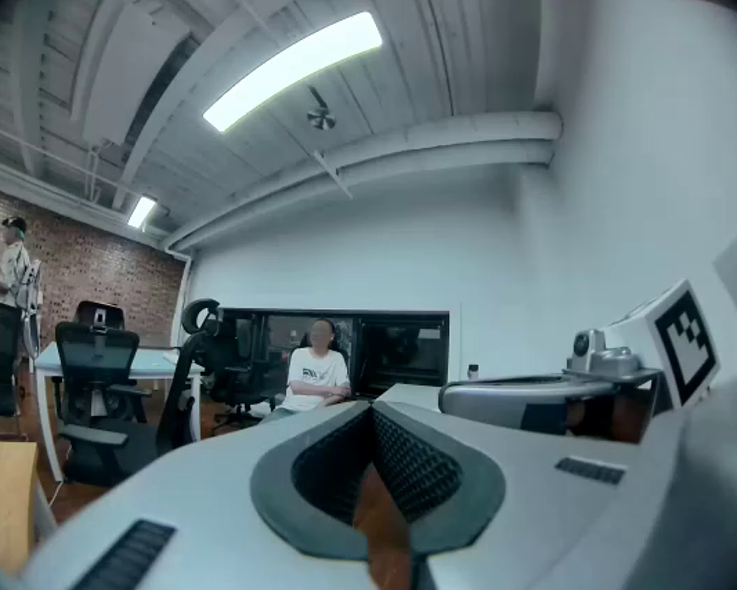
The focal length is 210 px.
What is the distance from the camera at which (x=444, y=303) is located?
1.63 metres

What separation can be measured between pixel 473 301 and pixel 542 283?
546 millimetres

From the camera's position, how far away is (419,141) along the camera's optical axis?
1214 millimetres

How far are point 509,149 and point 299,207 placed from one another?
90.32 inches

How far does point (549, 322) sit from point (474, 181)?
4.823 feet

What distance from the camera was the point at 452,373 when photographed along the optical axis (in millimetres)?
1476

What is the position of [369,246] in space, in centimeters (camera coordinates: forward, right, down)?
(200.7, 1.3, -47.3)

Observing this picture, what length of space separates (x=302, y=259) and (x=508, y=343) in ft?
7.12

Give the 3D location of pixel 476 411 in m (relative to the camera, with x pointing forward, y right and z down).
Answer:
(0.092, 0.056, 0.060)

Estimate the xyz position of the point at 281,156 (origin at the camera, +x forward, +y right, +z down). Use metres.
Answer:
(1.960, -0.945, -1.516)

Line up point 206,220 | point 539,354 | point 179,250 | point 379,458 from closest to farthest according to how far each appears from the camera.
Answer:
point 379,458
point 539,354
point 206,220
point 179,250

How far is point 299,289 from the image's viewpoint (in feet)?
7.26

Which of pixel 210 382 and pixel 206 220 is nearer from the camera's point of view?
pixel 210 382

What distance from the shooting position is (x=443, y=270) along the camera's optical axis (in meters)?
1.70

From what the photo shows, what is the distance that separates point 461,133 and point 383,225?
107.3 centimetres

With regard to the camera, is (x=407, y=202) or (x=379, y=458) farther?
(x=407, y=202)

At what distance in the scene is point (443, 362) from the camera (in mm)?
1772

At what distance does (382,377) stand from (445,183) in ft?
6.84

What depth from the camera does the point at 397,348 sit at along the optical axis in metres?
2.08

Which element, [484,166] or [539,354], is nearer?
[539,354]

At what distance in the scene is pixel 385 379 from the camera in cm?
207.3

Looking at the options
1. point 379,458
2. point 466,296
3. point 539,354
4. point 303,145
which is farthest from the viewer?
point 303,145

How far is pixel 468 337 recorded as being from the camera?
1.50 m
